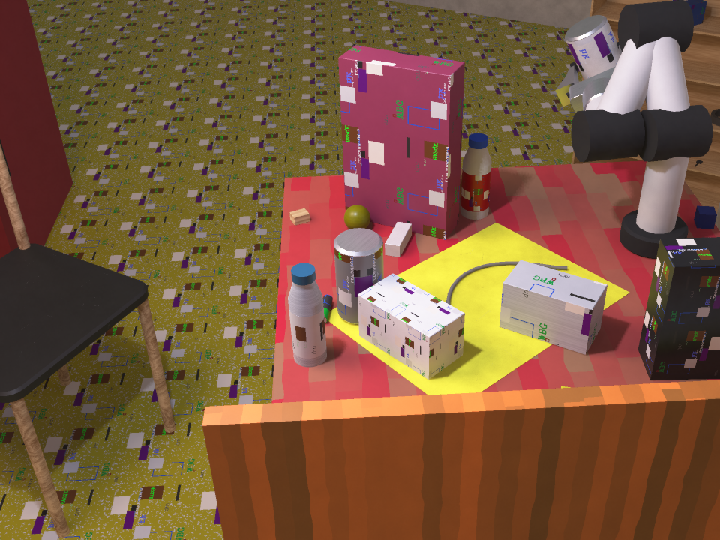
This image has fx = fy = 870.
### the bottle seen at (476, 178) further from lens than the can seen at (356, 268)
yes

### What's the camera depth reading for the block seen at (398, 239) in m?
1.34 m

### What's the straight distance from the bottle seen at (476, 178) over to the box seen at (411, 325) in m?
0.38 m

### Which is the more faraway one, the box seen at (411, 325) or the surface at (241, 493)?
the box seen at (411, 325)

